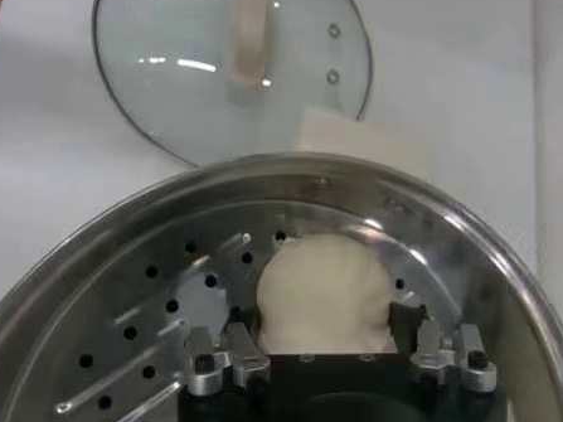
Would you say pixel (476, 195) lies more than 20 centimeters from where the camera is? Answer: yep
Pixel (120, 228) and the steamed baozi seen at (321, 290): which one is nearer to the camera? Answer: Should be pixel (120, 228).
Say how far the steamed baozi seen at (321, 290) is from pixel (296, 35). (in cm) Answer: Somewhere around 30.9 centimeters.
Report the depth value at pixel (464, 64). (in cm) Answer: Pixel (464, 64) sits about 47.0 centimeters away.
